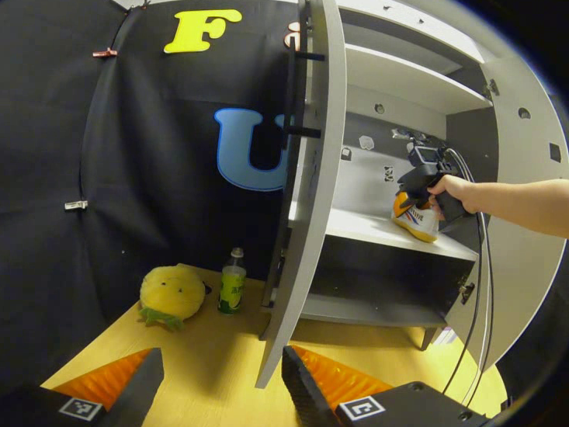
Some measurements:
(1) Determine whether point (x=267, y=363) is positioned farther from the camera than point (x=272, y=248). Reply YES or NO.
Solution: NO.
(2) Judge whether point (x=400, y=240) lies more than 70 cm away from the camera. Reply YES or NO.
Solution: NO.
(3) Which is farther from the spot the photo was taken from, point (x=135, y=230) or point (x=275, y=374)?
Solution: Point (x=135, y=230).
